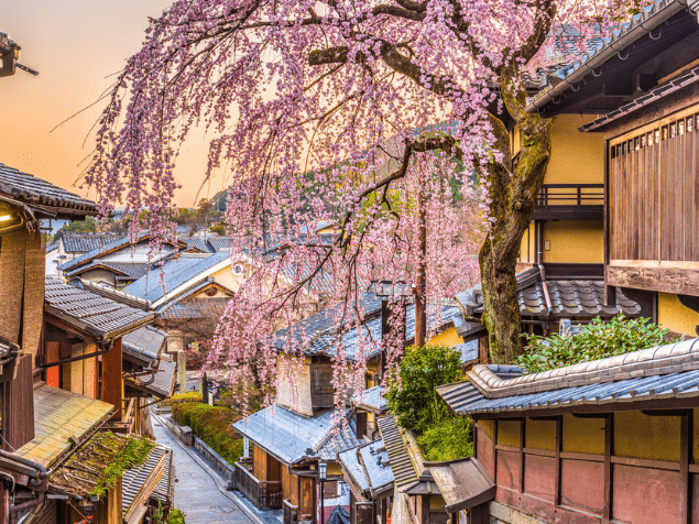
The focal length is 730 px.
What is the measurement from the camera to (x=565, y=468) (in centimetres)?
754

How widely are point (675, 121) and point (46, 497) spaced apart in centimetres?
848

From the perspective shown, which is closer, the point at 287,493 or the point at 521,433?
the point at 521,433

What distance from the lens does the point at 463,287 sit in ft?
69.3

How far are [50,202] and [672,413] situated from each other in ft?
24.7

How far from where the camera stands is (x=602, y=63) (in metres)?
7.90

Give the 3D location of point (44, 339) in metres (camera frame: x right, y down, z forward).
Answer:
(-5.28, 1.34, 12.49)

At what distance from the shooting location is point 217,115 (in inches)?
364

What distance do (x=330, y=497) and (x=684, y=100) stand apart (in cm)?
2310

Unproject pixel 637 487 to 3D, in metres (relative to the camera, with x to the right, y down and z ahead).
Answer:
(2.32, 1.81, 5.87)

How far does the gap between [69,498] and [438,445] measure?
5.99m

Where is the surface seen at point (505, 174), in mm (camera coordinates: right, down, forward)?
(2204, -1235, 10316)

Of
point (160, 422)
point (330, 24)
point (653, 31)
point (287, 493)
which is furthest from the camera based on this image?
point (160, 422)

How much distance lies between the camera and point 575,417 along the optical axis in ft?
23.6

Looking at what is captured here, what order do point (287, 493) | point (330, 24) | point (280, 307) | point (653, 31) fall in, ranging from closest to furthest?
1. point (653, 31)
2. point (330, 24)
3. point (280, 307)
4. point (287, 493)

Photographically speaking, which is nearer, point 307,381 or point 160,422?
point 307,381

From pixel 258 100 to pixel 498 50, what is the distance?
3246 millimetres

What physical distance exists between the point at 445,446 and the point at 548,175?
20.8ft

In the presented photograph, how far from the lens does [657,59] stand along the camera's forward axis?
8324 mm

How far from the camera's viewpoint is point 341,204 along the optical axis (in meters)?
9.41

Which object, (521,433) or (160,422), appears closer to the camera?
(521,433)

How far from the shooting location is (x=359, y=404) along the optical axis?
68.2 feet

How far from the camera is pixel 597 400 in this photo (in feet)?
16.1
